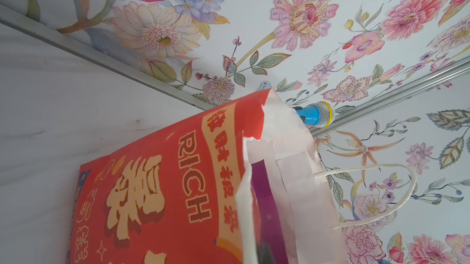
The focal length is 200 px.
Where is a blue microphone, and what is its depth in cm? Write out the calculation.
Location: (316, 116)
Edge pixels: (312, 104), (317, 127)
Size in pixels = √((317 - 312)² + (127 - 104)²) = 24 px
True size ≈ 4.5 cm
Depth = focal length · true size / size in pixels = 200 · 4.5 / 24 = 37.5 cm
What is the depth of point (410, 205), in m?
0.660
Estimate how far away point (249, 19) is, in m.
0.385
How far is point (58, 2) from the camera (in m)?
0.285
